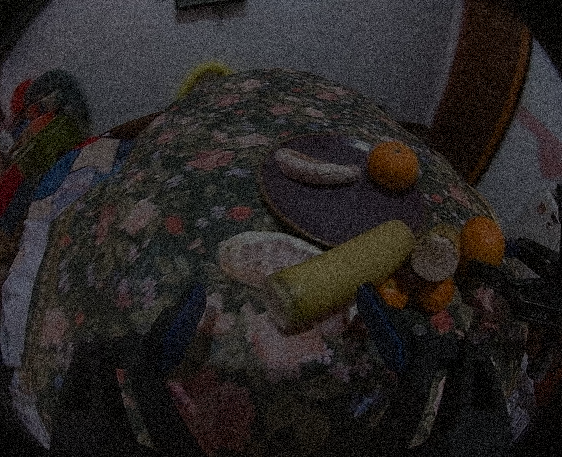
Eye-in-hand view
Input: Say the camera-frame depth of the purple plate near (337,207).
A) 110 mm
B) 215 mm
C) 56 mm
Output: B) 215 mm
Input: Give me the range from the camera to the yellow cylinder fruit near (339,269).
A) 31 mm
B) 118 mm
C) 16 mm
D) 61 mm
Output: B) 118 mm
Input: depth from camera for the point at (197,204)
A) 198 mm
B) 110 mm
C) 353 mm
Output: A) 198 mm
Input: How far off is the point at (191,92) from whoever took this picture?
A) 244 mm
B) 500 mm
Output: B) 500 mm
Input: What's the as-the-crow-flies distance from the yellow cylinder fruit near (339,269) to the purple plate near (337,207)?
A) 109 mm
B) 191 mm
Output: A) 109 mm
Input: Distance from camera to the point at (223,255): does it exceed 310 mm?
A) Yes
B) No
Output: B) No
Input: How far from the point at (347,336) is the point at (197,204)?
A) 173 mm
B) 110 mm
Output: A) 173 mm
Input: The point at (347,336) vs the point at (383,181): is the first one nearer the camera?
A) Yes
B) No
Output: A) Yes
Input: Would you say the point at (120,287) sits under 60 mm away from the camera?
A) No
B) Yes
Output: A) No
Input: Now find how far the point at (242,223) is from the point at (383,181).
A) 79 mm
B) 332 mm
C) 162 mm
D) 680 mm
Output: C) 162 mm
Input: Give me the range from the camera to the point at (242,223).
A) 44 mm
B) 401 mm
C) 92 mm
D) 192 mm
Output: D) 192 mm
